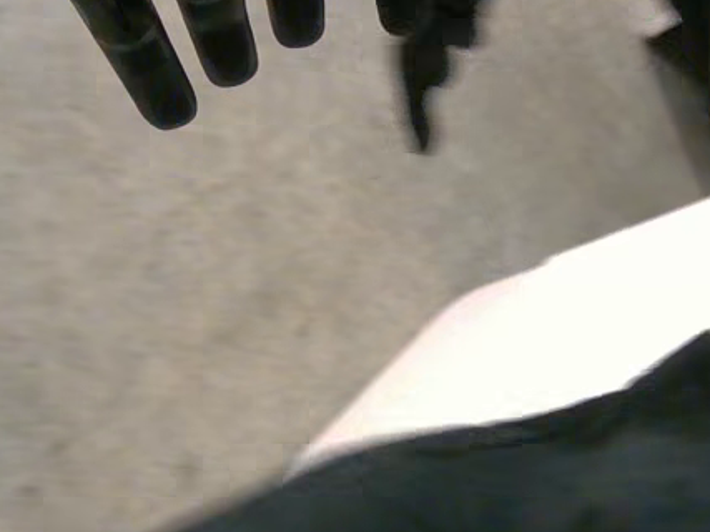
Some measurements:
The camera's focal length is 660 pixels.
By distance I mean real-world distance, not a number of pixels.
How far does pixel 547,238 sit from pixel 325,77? roughly 46.9 cm
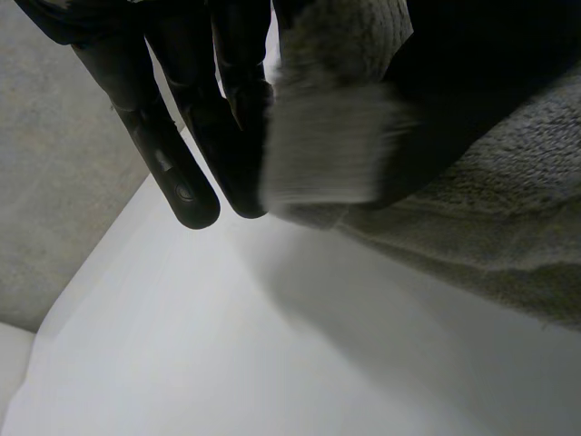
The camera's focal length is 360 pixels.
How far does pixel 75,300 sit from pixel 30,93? roughly 28.8 cm
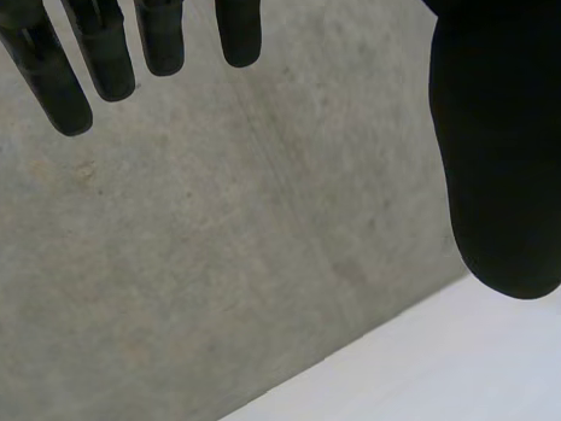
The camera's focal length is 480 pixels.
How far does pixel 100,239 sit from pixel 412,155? roughly 49.2 cm
